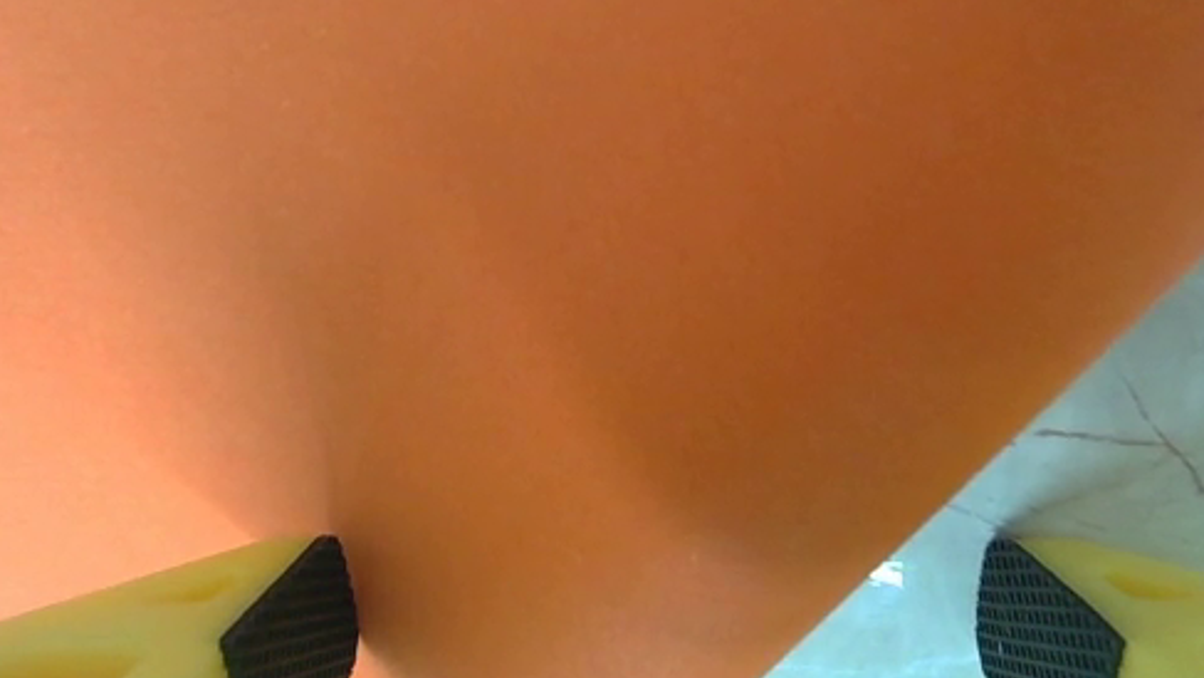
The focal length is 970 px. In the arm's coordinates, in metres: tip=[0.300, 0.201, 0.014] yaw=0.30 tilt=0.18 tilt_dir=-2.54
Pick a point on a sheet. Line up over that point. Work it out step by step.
Sheet: at (619, 68)
Spot straight below the gripper: (668, 585)
Offset right in the picture ≈ -0.004 m
Offset up in the picture ≈ 0.052 m
Picture right, in the arm's axes = (cos(yaw), sin(yaw)) = (cos(0.30), sin(0.30)) = (0.955, 0.296)
Picture up, in the arm's axes = (-sin(yaw), cos(yaw)) = (-0.296, 0.955)
Move = offset right * picture right + offset up * picture up = -0.004 * (0.955, 0.296) + 0.052 * (-0.296, 0.955) = (-0.019, 0.048) m
Goal = tip + move = (0.300, 0.201) + (-0.019, 0.048) = (0.281, 0.249) m
Distance to move = sqrt((-0.019)^2 + 0.048^2) = 0.052 m
Lined up already (within 0.02 m)? 0.052 >= 0.02, so no
